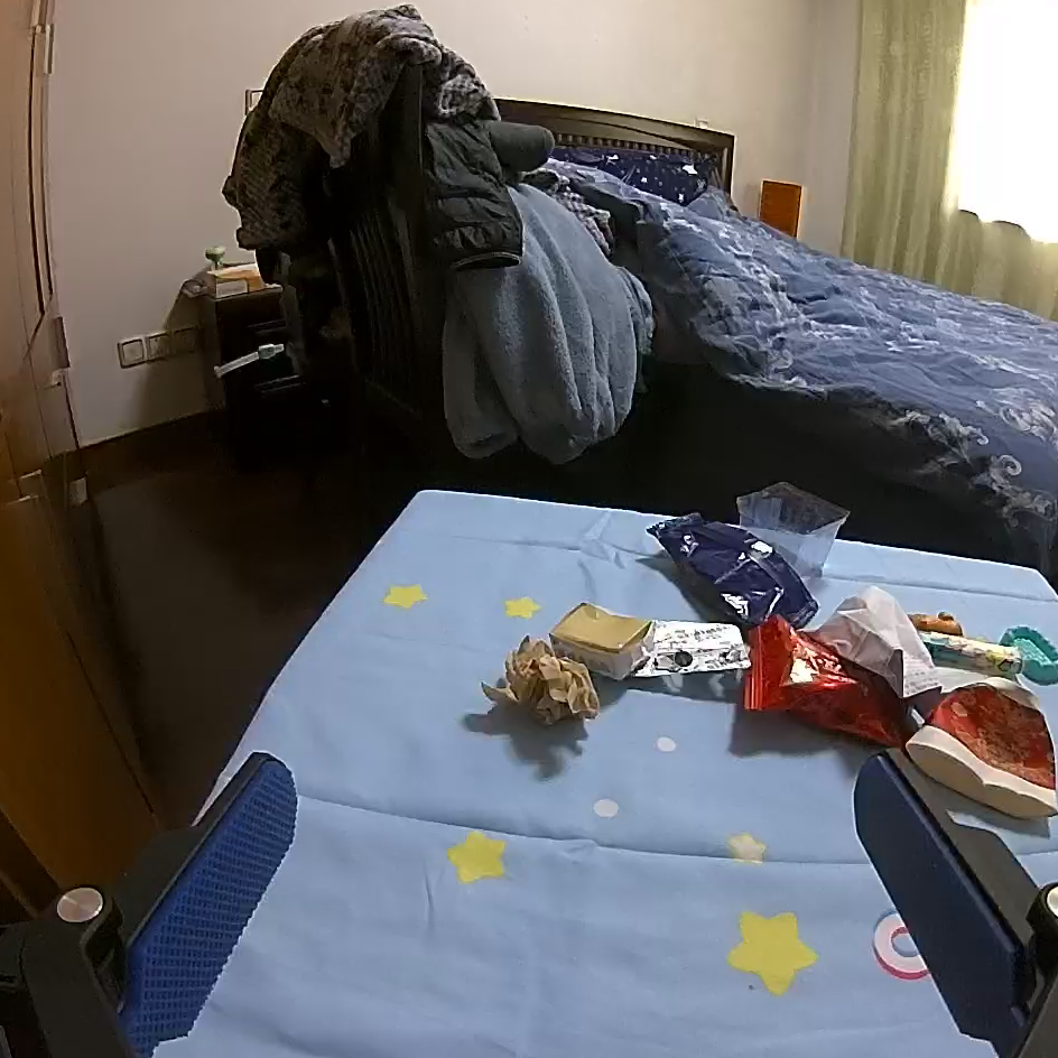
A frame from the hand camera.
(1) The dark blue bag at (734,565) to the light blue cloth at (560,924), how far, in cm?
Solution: 27.6 cm
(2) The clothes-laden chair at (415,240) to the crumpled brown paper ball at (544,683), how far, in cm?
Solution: 62.3 cm
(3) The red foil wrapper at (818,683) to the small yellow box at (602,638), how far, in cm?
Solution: 12.1 cm
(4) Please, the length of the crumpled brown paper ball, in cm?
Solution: 5.5 cm
